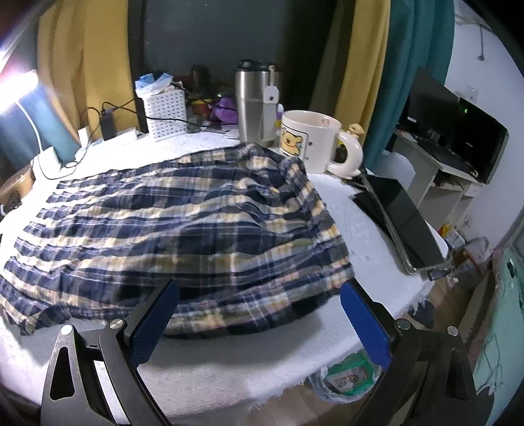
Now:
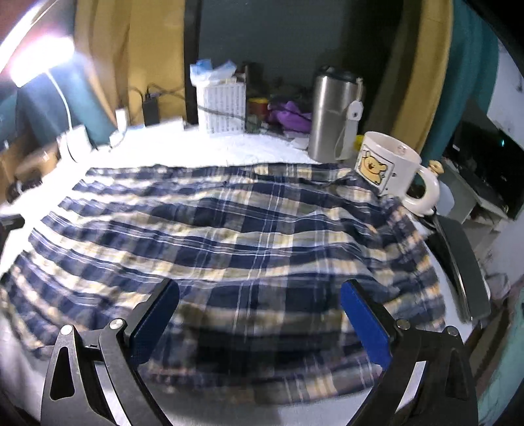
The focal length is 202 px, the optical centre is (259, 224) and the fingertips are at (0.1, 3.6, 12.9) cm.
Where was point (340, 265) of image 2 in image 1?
[225, 217]
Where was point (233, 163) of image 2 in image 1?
[168, 159]
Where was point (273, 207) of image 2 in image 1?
[189, 186]
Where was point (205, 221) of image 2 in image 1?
[139, 204]
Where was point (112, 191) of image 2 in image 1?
[77, 197]
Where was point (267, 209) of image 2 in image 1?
[184, 188]
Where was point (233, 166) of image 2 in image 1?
[165, 161]
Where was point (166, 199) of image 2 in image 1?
[115, 194]
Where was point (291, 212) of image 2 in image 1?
[204, 187]
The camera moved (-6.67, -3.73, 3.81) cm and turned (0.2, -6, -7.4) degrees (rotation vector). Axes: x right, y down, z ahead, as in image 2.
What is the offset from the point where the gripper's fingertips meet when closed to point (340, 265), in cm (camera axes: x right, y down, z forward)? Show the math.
In image 1: (225, 217)
Lens distortion: small
With the camera's turn undone = (225, 217) rotated by (-0.2, 6, 7.4) degrees = (248, 215)
Disparity in x = 248 - 340 = -92 px
Pixels from centre = 248 - 259 = -11 px
Depth = (focal length × move right - pixels from centre × move ahead) / disparity = (202 × (-6.67) - (-11) × 3.81) / (-92) = (-1347.34 - (-41.91)) / (-92) = -1305.43 / (-92) = 14.2 cm
Right of the camera ≈ 6.1 cm
Down from the camera ≈ 3.1 cm
From the fingertips = (right, down, depth) - fingertips = (6.1, 3.1, 14.2) - (0.1, 3.6, 12.9) = (6.0, -0.5, 1.3) cm
If I closed now, would that point be between the fingertips? no
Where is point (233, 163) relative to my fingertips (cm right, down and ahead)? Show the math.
In image 1: (168, 159)
Lens distortion: too large to triangulate
Estimated depth ≈ 31.5 cm
Right of the camera ≈ -4.3 cm
Down from the camera ≈ -10.0 cm
From the fingertips = (right, down, depth) - fingertips = (-4.3, -10.0, 31.5) - (0.1, 3.6, 12.9) = (-4.4, -13.6, 18.6) cm
If I closed now, would that point be between the fingertips? no
